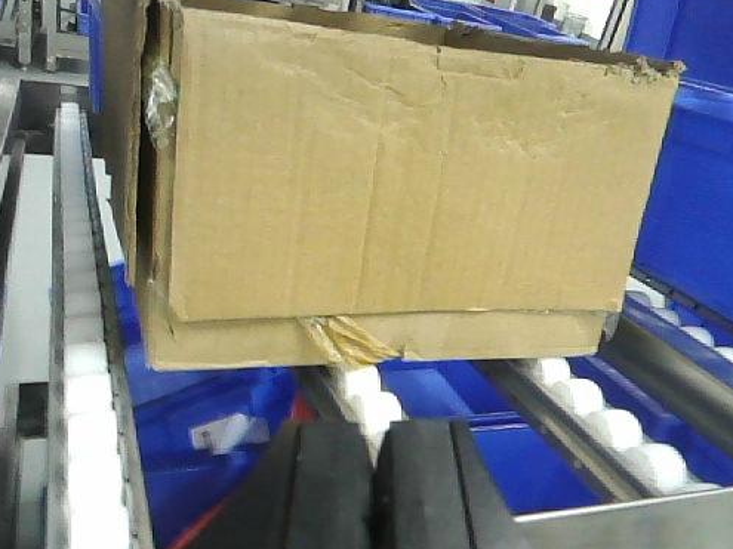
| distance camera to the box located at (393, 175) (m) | 0.402 |
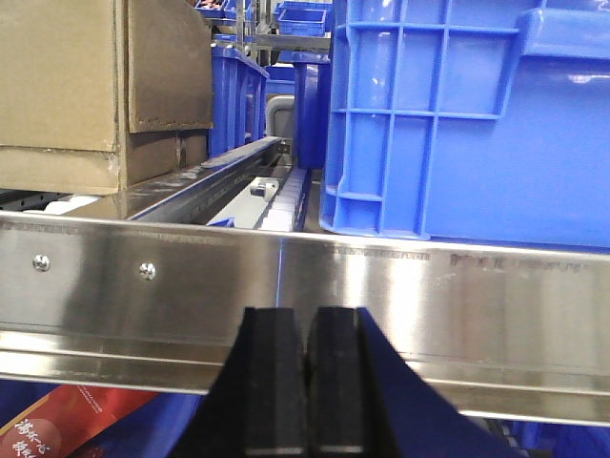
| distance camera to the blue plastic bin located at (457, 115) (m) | 0.281 |
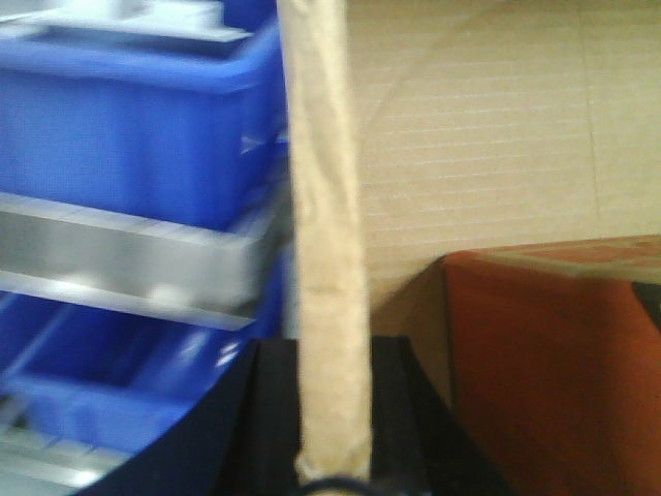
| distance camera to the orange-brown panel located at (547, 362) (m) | 0.215 |
